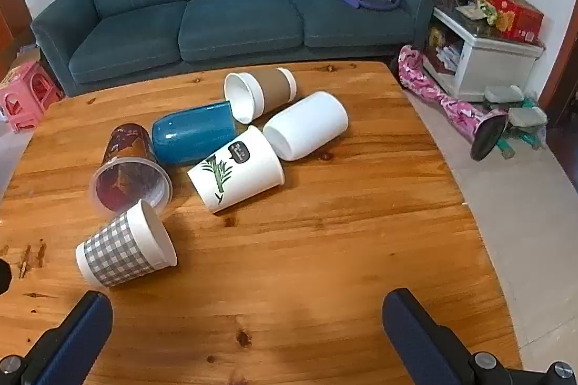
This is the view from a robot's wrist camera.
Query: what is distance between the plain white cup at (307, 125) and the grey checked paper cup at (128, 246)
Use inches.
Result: Somewhere around 9.0in.
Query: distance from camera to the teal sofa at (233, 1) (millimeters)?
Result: Around 1440mm.
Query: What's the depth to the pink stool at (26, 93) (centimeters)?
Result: Roughly 143.3cm.
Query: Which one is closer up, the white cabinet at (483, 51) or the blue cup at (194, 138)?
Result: It looks like the blue cup is nearer.
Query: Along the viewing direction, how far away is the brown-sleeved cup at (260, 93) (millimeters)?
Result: The camera is 393mm from the brown-sleeved cup at (260, 93).
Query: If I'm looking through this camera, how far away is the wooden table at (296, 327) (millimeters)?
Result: It's about 270mm away.
